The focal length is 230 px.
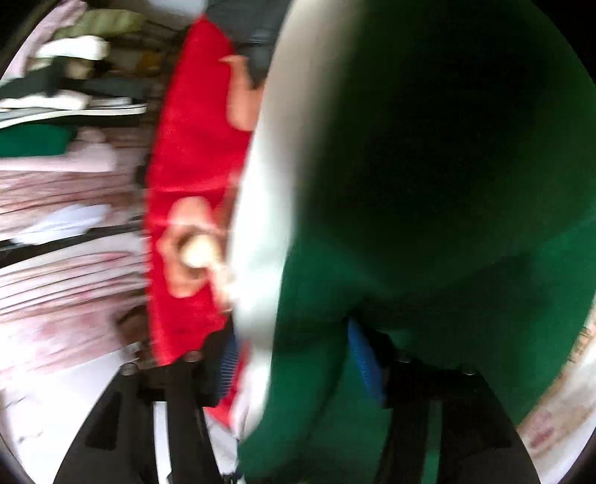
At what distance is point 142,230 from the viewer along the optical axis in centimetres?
136.5

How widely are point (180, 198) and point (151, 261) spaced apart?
178 mm

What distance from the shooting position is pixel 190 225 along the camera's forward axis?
1.017 ft

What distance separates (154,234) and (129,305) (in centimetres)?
153.4

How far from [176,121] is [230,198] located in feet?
0.679

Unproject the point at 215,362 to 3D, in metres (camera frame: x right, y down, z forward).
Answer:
(-0.030, 0.040, 0.072)

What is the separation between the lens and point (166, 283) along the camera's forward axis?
381mm

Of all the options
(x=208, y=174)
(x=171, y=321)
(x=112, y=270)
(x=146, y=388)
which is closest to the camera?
(x=146, y=388)

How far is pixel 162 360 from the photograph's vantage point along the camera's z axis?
493 mm

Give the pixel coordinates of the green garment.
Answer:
(428, 186)

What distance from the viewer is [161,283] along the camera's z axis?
15.55 inches

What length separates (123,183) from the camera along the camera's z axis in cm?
109.7

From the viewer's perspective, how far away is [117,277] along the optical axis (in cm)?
127.6

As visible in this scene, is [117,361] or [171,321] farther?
[117,361]

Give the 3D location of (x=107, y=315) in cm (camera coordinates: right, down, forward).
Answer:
(-143.8, 48.9, 123.3)

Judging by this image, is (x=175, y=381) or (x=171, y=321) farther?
(x=171, y=321)

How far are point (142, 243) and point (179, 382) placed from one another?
173.6cm

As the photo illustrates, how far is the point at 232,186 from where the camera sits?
253mm
